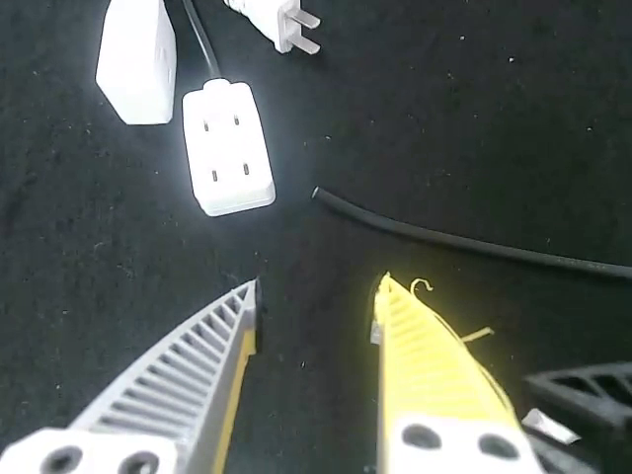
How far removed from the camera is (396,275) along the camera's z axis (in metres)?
0.178

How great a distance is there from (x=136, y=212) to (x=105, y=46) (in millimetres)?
64

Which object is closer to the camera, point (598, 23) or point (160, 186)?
point (160, 186)

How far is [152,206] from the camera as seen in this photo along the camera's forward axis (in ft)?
0.607

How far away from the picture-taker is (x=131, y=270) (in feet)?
0.586

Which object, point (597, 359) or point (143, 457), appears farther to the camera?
point (597, 359)

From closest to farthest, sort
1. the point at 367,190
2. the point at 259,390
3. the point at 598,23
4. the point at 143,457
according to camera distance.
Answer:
the point at 143,457 < the point at 259,390 < the point at 367,190 < the point at 598,23

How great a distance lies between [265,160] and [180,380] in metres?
0.099

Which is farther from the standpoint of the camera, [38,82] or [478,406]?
[38,82]

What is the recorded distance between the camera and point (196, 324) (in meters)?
0.098

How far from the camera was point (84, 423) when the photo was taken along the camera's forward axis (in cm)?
7.5

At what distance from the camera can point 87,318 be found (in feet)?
0.571

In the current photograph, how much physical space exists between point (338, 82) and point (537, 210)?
0.100 meters

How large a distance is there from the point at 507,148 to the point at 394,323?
0.419 feet

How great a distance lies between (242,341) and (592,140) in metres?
0.177

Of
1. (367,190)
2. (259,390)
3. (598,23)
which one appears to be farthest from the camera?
(598,23)

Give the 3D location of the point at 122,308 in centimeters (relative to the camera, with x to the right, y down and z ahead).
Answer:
(-7.0, 3.0, 17.5)

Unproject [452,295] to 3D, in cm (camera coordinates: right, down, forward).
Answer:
(5.8, 2.6, 17.6)

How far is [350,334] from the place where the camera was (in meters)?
0.173

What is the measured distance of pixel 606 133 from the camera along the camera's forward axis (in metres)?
0.194

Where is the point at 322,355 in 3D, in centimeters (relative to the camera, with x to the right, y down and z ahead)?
(0.7, 4.8, 17.1)

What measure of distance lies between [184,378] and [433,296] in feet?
0.380

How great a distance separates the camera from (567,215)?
0.605 ft
